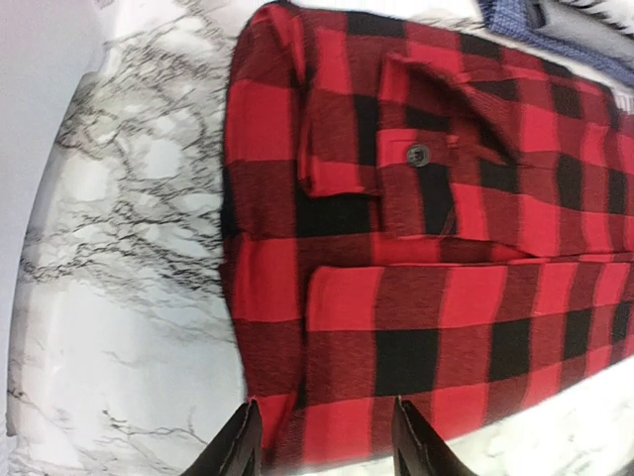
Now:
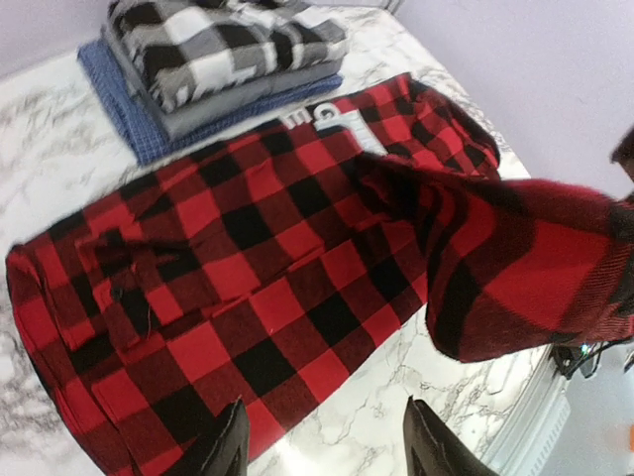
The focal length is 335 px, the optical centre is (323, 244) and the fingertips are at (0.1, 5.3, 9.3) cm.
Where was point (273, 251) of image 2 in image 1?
[578, 228]
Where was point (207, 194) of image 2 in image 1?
[552, 118]
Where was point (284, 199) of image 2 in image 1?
[602, 180]
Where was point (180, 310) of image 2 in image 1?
[485, 233]
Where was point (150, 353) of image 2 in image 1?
[419, 264]
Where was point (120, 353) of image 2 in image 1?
[377, 239]
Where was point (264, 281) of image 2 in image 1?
[562, 255]
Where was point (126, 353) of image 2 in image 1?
[383, 244]
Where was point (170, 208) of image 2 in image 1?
[513, 102]
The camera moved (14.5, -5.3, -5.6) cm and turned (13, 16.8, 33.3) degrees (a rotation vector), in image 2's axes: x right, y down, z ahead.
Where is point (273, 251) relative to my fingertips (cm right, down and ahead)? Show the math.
In image 1: (578, 228)
Lens distortion: too large to triangulate
Depth ~ 30.1 cm
Right of the camera = (x - centre x) * depth / focal length = (273 - 323) * 30.1 / 335 = -4.5 cm
Down from the camera = (y - centre y) * depth / focal length = (251 - 244) * 30.1 / 335 = 0.6 cm
Offset = (right, down, depth) - fingertips = (-4.5, 0.6, 30.1) - (0.1, 5.3, 9.3) = (-4.6, -4.7, 20.8) cm
Between the fingers? no
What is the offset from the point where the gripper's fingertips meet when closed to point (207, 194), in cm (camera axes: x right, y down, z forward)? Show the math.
In image 1: (552, 118)
Lens distortion: too large to triangulate
Depth ~ 29.3 cm
Right of the camera ~ -10.6 cm
Down from the camera ~ -4.6 cm
Offset = (right, down, depth) - fingertips = (-10.6, -4.6, 29.3) - (0.1, 5.3, 9.3) = (-10.7, -9.9, 20.0) cm
Between the fingers? no
